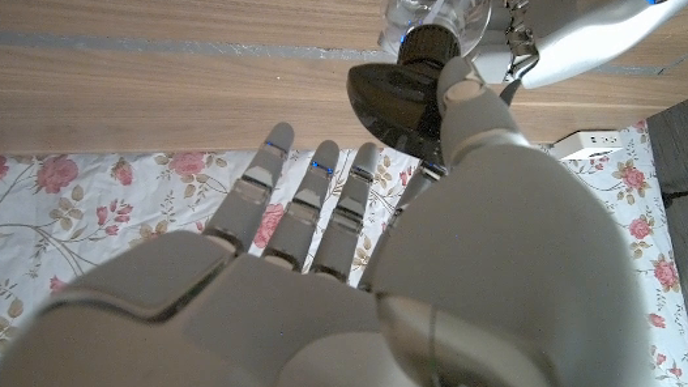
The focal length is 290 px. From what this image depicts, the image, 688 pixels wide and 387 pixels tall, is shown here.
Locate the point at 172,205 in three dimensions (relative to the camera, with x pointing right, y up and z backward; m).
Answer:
(-0.317, -0.023, -0.547)

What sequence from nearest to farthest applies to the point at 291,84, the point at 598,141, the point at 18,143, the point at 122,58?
the point at 122,58, the point at 291,84, the point at 18,143, the point at 598,141

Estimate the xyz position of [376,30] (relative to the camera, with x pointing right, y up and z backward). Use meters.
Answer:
(0.039, 0.176, -0.350)

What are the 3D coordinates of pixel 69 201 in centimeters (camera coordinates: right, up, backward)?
(-47.0, -1.5, -51.1)

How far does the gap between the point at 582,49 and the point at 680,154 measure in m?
2.063

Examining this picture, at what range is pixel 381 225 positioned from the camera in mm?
628

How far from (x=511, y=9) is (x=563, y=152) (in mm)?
700

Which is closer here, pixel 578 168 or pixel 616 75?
pixel 616 75

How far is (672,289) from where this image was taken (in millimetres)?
731

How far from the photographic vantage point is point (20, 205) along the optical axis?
493 millimetres

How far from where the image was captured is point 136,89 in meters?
0.390

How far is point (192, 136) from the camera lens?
511mm

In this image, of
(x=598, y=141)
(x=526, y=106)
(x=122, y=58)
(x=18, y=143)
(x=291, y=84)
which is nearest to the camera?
(x=122, y=58)

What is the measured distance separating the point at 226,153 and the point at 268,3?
339 mm

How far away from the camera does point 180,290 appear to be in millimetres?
60

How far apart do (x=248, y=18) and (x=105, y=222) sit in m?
0.433

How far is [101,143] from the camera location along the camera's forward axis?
49.4 centimetres

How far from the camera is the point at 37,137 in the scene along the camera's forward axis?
0.459 metres

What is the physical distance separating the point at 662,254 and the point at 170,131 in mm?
1190

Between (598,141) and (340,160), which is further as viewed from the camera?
(598,141)

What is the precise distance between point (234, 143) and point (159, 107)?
136 millimetres

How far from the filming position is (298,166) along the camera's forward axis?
2.019ft

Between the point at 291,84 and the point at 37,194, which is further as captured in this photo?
the point at 37,194
